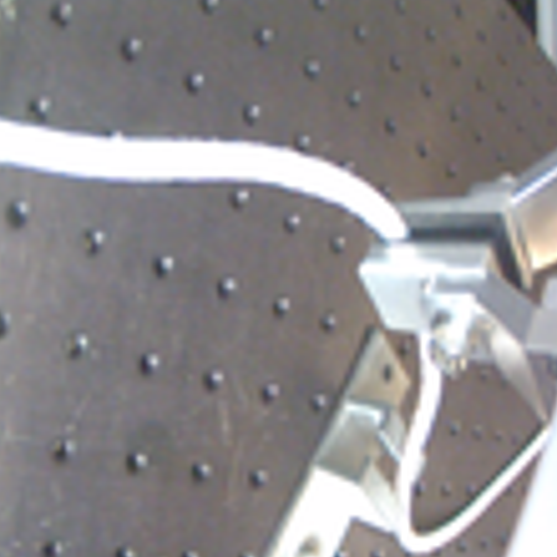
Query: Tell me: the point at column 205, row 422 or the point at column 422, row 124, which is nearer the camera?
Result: the point at column 205, row 422
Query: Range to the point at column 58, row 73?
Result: 14.8 centimeters
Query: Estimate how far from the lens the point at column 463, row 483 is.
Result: 27.4 centimeters
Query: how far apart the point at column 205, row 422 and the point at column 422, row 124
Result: 15.3 centimeters
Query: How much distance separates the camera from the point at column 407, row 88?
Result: 24.5 centimeters
